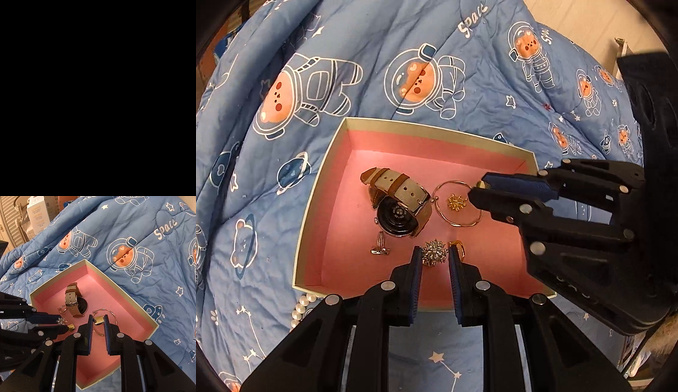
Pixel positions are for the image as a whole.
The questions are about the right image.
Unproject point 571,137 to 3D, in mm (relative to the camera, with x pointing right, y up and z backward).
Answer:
(298, 143, -308)

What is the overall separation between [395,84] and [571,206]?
28.0 centimetres

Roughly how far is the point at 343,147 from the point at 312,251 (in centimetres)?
10.1

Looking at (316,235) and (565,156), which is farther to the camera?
(565,156)

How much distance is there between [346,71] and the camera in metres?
0.118

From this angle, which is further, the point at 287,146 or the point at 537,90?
the point at 537,90

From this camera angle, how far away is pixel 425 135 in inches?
6.62

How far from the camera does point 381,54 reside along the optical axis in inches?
5.04

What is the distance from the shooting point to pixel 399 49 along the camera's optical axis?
131 millimetres

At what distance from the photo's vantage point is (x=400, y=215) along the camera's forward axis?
159mm

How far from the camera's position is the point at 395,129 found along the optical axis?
0.161m

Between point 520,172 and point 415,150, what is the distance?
124 mm

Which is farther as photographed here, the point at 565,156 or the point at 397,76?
the point at 565,156

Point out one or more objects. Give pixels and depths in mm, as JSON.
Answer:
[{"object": "sparkly brooch", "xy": [434, 252], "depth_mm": 128}]

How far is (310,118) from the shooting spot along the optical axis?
128mm

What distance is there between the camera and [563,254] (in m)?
0.064

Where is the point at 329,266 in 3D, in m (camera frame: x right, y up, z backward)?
(-0.094, -0.055, -0.135)

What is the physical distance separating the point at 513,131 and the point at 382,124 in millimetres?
196
